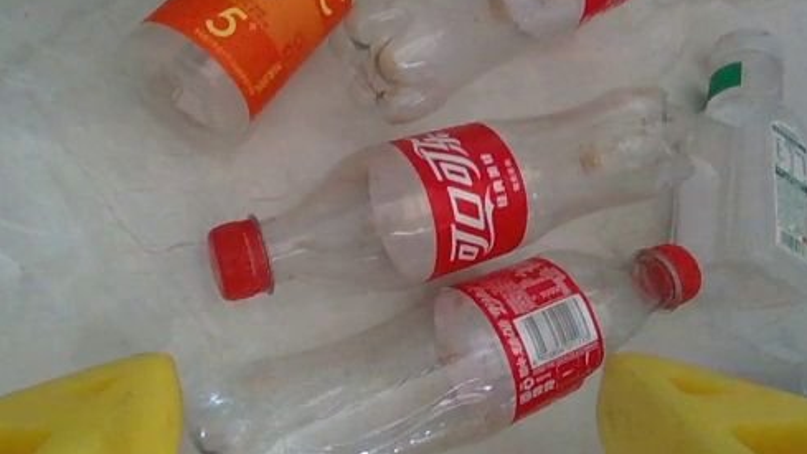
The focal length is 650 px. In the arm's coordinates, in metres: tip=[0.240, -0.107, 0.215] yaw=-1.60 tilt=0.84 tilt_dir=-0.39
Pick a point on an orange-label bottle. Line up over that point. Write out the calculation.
Orange-label bottle: pixel (259, 7)
Where the gripper would land: (213, 368)
Offset right in the picture ≈ -0.001 m
Offset up in the picture ≈ 0.132 m
Picture right, in the arm's axes = (cos(yaw), sin(yaw)) = (cos(-1.60), sin(-1.60)) = (-0.029, -1.000)
Picture up, in the arm's axes = (-sin(yaw), cos(yaw)) = (1.000, -0.029)
Move = offset right * picture right + offset up * picture up = -0.001 * (-0.029, -1.000) + 0.132 * (1.000, -0.029) = (0.132, -0.003) m
Goal = tip + move = (0.240, -0.107) + (0.132, -0.003) = (0.372, -0.110) m
Length of the move = sqrt(0.132^2 + (-0.003)^2) = 0.132 m
Lined up before the move (within 0.02 m)? 0.132 >= 0.02, so no
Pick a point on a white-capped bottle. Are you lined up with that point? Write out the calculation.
White-capped bottle: pixel (745, 205)
Where the gripper would land: (213, 368)
Offset right in the picture ≈ 0.243 m
Offset up in the picture ≈ 0.073 m
Picture right, in the arm's axes = (cos(yaw), sin(yaw)) = (cos(-1.60), sin(-1.60)) = (-0.029, -1.000)
Picture up, in the arm's axes = (-sin(yaw), cos(yaw)) = (1.000, -0.029)
Move = offset right * picture right + offset up * picture up = 0.243 * (-0.029, -1.000) + 0.073 * (1.000, -0.029) = (0.066, -0.245) m
Goal = tip + move = (0.240, -0.107) + (0.066, -0.245) = (0.306, -0.352) m
Length of the move = sqrt(0.066^2 + (-0.245)^2) = 0.254 m
Lined up (within 0.02 m)? 0.254 >= 0.02, so no
